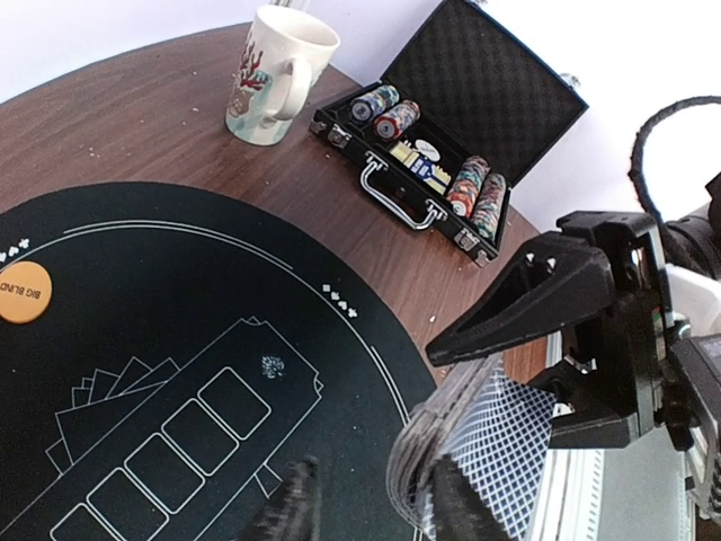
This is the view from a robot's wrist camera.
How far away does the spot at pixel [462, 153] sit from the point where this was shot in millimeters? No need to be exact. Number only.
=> 591
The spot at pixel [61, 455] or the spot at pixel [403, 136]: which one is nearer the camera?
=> spot at pixel [61, 455]
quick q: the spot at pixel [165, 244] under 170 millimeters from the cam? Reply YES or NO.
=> NO.
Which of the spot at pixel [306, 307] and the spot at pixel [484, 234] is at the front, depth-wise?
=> spot at pixel [306, 307]
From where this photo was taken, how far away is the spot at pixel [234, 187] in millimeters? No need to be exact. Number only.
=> 348
